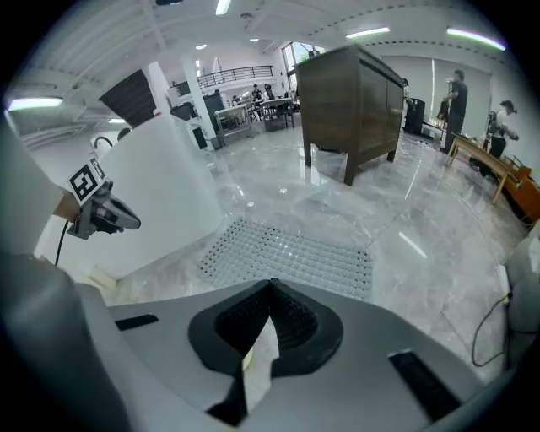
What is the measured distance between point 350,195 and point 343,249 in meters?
0.360

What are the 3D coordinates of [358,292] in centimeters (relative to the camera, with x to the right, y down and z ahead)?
(27.0, 23.8, 31.6)

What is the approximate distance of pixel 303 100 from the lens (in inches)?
25.84

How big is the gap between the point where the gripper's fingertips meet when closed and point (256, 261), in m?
0.388

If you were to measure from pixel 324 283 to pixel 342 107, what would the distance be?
800mm

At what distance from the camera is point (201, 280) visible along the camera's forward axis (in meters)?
0.454

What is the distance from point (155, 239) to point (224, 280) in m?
0.452

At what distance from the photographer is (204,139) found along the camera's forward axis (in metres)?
2.127

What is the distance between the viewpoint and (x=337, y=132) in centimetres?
61.0

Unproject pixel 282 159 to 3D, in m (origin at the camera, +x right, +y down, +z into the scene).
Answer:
(0.112, -0.555, 1.203)

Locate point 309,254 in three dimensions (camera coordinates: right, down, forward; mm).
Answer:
(142, 143, 451)

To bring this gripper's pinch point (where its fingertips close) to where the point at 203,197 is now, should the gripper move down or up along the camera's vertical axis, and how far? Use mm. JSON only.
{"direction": "up", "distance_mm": 141}

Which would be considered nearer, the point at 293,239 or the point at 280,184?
the point at 293,239

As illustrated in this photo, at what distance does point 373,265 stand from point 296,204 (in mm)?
444

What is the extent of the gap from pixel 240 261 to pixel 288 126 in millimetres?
4068

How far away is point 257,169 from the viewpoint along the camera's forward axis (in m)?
1.138

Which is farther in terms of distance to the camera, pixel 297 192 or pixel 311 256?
pixel 297 192

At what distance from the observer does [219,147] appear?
8.752ft

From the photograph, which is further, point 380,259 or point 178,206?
point 178,206

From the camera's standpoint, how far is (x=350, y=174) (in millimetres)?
670

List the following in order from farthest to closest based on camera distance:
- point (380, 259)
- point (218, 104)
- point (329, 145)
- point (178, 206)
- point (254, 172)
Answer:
1. point (218, 104)
2. point (254, 172)
3. point (329, 145)
4. point (178, 206)
5. point (380, 259)

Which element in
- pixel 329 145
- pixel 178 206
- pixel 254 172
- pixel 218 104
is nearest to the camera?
pixel 178 206

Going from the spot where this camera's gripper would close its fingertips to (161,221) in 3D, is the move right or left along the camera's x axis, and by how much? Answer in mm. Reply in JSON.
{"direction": "left", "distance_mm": 514}

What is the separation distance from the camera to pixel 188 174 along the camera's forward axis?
0.473 meters

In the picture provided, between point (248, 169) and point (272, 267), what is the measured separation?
39.25 inches

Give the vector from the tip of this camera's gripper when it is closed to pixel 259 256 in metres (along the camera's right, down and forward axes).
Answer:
(-0.038, 0.108, 0.378)

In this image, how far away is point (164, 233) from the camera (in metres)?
0.536
